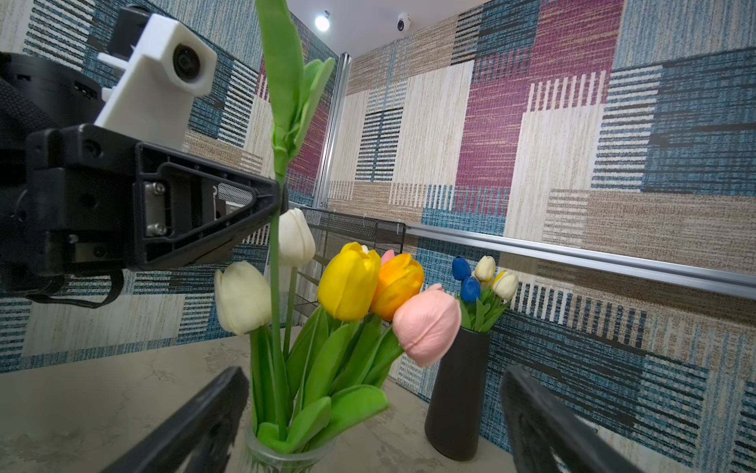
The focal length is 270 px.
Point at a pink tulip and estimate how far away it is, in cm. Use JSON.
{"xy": [429, 317], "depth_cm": 16.0}
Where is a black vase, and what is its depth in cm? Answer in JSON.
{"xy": [455, 409], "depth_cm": 47.3}
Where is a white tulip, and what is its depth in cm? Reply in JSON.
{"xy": [242, 289], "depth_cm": 17.2}
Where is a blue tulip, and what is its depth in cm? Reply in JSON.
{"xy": [460, 267], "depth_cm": 49.4}
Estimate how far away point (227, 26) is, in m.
0.710
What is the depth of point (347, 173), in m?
0.939
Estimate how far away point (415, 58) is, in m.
0.798
